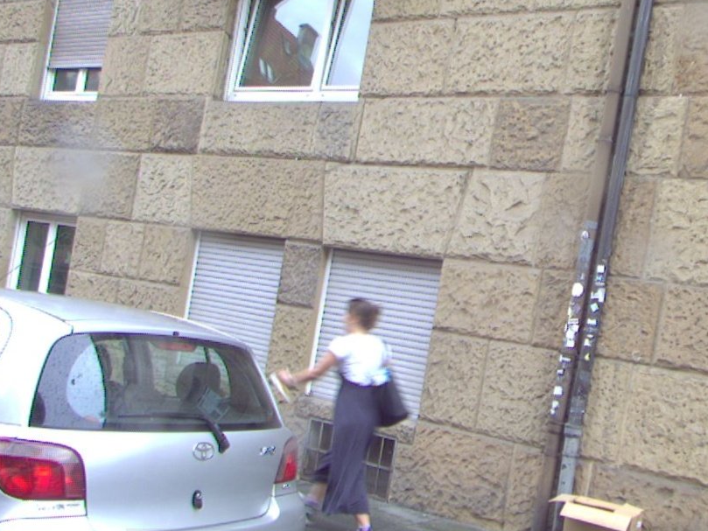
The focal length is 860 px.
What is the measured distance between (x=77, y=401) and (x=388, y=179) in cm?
474

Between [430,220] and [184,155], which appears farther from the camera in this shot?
[184,155]

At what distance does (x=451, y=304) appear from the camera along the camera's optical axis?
7.42 meters

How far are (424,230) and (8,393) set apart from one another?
15.6 feet

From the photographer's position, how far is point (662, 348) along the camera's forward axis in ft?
20.1

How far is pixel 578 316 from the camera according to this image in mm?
6485

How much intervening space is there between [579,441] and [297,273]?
3.41 metres

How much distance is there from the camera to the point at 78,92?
11718 millimetres

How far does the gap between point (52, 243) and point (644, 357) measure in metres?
7.97

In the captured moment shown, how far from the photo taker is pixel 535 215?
23.0 feet

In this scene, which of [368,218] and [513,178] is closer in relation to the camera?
[513,178]

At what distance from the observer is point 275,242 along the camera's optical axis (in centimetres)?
907

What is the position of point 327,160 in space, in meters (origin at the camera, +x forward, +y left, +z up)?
(8.59, 0.22, 0.96)

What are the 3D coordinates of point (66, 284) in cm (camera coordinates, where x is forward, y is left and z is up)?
(1084, 332, -25)

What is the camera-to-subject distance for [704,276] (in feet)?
19.8

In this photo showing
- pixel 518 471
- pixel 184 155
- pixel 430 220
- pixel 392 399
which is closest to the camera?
pixel 392 399

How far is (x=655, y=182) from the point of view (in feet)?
21.0

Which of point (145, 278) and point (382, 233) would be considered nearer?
point (382, 233)

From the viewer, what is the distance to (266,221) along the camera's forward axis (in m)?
8.99

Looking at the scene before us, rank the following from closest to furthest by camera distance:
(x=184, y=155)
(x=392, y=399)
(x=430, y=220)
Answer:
1. (x=392, y=399)
2. (x=430, y=220)
3. (x=184, y=155)

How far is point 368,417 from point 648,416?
6.90ft

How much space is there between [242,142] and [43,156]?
3523mm

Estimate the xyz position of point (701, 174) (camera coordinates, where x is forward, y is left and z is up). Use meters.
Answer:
(6.21, -2.58, 0.66)
